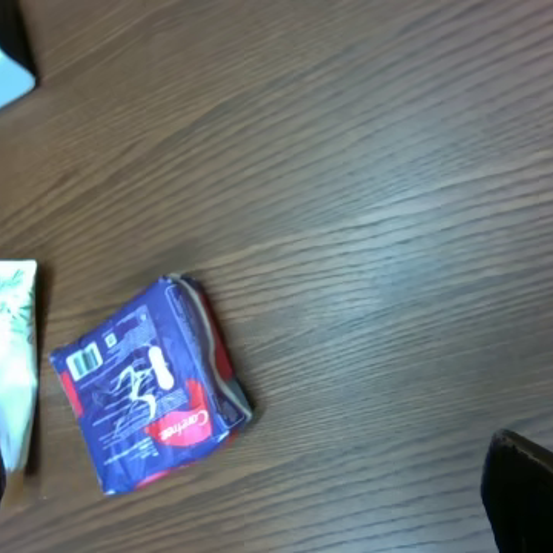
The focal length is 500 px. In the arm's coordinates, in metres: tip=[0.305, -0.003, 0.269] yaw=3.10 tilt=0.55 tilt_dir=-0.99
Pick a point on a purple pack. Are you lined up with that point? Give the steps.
Purple pack: pixel (143, 370)
Going straight down, the gripper lands at: (372, 327)
Gap right in the image ≈ -0.150 m
Gap up in the image ≈ -0.030 m
Image right, in the arm's axes = (cos(yaw), sin(yaw)) = (cos(3.10), sin(3.10)) = (-0.999, 0.042)
Image up, in the arm's axes = (-sin(yaw), cos(yaw)) = (-0.042, -0.999)
Move = gap right × image right + gap up × image up = -0.150 × (-0.999, 0.042) + (-0.030) × (-0.042, -0.999) = (0.151, 0.024) m
Target = tip + move = (0.305, -0.003) + (0.151, 0.024) = (0.456, 0.021) m
Length of the move = √(0.151² + 0.024²) = 0.153 m
Lined up (within 0.02 m)? 0.153 ≥ 0.02, so no
